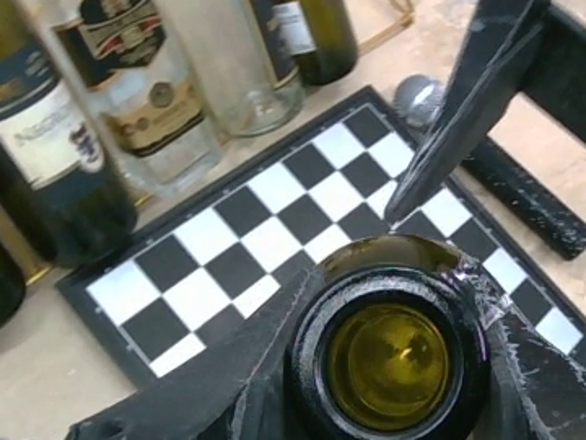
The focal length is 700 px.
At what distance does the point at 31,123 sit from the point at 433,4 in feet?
1.478

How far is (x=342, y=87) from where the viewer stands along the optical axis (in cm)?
66.8

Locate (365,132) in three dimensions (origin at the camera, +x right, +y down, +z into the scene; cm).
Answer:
(6.6, -7.9, 62.9)

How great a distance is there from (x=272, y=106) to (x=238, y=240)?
0.109m

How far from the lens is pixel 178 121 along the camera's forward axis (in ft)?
1.753

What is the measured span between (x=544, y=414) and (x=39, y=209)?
454mm

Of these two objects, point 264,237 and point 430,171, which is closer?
point 430,171

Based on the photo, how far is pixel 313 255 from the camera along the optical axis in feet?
1.877

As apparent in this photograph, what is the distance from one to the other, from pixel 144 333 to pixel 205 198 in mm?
114

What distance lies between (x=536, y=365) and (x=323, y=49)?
1.784 ft

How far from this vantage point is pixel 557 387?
0.082 metres

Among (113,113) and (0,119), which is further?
(113,113)

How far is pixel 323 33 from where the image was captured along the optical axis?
1.968 ft

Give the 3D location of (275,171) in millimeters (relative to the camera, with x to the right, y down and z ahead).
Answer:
(-12, -41, 598)

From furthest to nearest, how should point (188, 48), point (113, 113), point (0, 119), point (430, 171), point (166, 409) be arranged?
point (188, 48), point (113, 113), point (0, 119), point (430, 171), point (166, 409)

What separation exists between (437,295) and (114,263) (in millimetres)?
458

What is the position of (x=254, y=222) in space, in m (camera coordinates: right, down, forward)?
(-0.028, 0.001, 0.576)

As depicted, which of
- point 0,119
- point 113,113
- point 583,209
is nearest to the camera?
point 0,119

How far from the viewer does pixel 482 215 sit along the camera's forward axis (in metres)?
0.616

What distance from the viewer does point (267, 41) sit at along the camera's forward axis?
1.796 feet

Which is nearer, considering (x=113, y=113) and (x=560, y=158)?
(x=113, y=113)

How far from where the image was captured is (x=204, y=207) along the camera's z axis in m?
0.573

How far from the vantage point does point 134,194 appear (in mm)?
570
